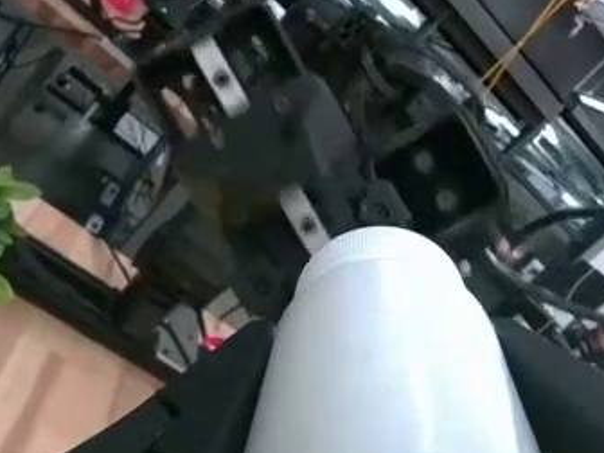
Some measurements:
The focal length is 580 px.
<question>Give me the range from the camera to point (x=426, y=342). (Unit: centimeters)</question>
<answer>8 centimeters</answer>
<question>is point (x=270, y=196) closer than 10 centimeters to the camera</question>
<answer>no</answer>
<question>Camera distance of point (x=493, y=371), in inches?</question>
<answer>3 inches</answer>
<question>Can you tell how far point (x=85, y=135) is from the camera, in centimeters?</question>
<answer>272 centimeters</answer>
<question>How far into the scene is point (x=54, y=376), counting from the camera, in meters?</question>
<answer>0.51 meters</answer>
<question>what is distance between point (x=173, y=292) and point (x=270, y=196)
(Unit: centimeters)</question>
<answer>41 centimeters</answer>
